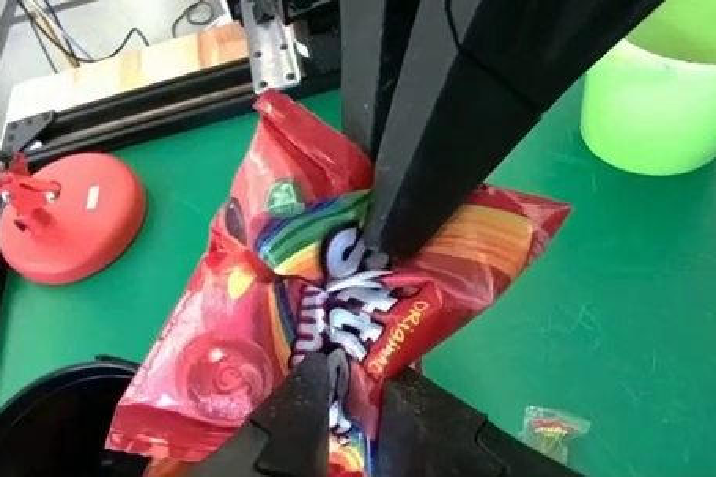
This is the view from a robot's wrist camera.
[request] Of the green cup located at (686, 77) and the red candy packet located at (295, 293), how many sit further right in the photo than the red candy packet located at (295, 293): none or one?
[reply] one
[request] Sweeping your eyes across the image from left to right, which do you reach first, the red candy packet located at (295, 293) or the green cup located at (686, 77)?
[reply] the red candy packet
